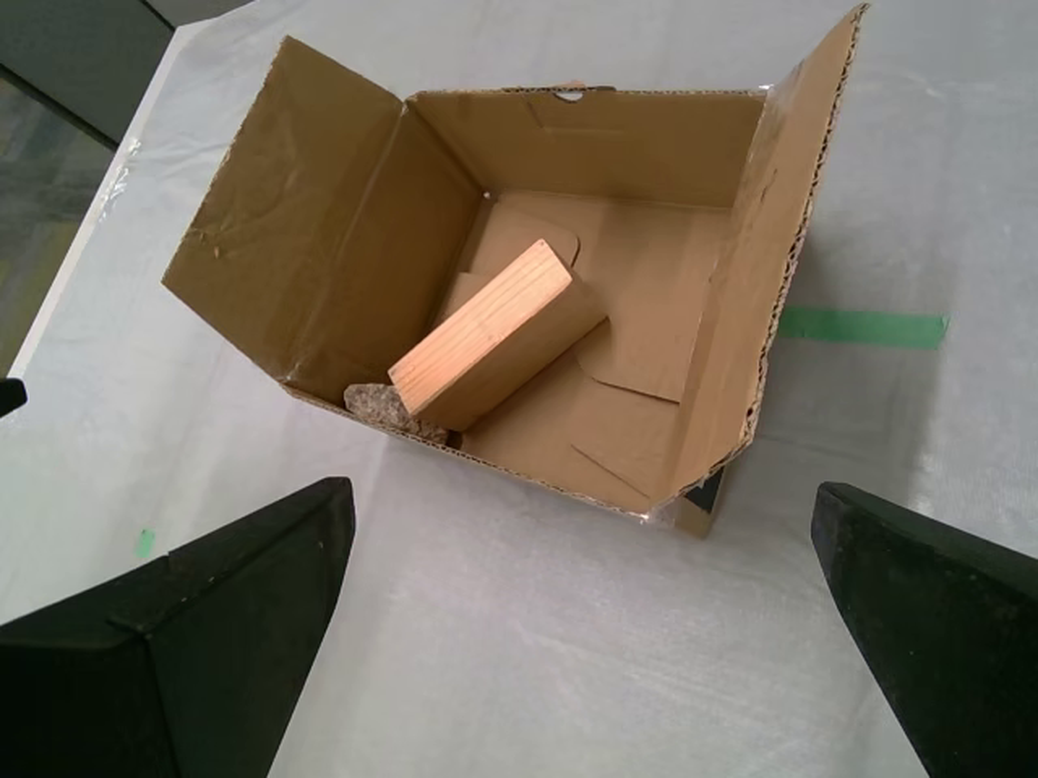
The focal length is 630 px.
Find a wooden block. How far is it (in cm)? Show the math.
Position in the image: (536, 308)
Opposite edges: (411, 413), (573, 278)
Span in pixels = √((573 - 411)² + (413 - 278)²) = 211 px
Physical span ≈ 12.1 cm
Depth = focal length × physical span / span in pixels = 630 × 12.1 / 211 = 36.1 cm
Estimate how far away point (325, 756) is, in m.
0.388
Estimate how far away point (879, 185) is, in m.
0.357
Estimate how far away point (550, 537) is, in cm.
37.2
